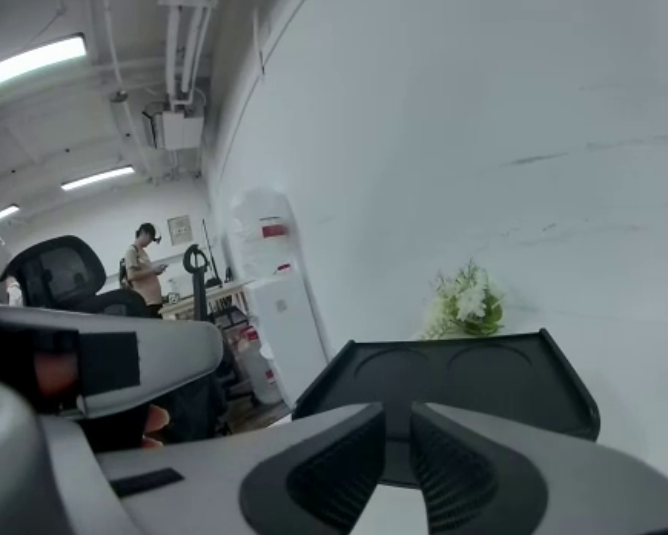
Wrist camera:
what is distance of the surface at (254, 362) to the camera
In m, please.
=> Depth: 1.55 m.
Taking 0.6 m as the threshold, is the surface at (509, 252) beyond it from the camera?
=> no
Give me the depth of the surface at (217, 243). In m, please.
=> Close to 5.12 m.
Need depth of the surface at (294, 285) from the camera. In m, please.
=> Looks like 1.25 m.
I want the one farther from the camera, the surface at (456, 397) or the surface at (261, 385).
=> That would be the surface at (261, 385).
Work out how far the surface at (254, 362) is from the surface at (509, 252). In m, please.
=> Estimated: 1.63 m.
